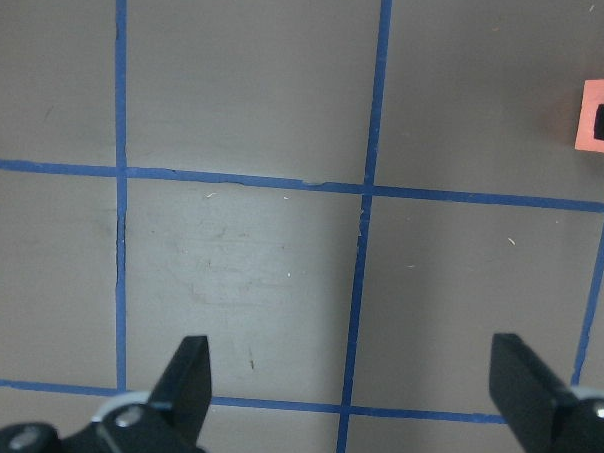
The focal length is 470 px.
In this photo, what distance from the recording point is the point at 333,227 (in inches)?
18.18

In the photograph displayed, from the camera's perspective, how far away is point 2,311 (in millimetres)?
491

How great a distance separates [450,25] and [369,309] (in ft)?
0.92

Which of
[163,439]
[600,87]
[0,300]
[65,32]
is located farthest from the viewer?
[0,300]

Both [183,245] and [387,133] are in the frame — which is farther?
[183,245]

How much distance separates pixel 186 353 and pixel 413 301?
375mm

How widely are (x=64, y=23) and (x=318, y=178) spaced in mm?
271

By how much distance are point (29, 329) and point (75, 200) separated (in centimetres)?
15.0

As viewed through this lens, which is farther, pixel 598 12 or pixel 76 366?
pixel 76 366

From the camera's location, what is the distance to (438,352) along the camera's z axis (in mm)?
484

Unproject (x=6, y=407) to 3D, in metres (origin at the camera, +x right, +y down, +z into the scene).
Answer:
(-0.321, 0.197, 0.514)

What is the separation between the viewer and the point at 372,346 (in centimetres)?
48.6

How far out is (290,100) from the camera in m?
0.44

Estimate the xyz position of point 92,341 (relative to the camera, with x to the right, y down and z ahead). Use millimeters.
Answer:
(-219, 121, 495)

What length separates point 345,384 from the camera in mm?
496

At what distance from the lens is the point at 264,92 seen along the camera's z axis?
1.437 ft

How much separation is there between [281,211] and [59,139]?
22.2 centimetres

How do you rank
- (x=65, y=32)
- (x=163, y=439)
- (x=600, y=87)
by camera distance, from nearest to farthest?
(x=163, y=439)
(x=600, y=87)
(x=65, y=32)

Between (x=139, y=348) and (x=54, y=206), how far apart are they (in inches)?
6.58

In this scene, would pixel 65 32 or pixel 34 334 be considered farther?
pixel 34 334

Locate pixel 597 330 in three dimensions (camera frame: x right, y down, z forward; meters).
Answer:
(0.306, 0.108, 0.473)

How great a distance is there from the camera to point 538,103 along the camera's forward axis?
1.410 ft

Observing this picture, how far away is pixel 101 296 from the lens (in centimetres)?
48.5
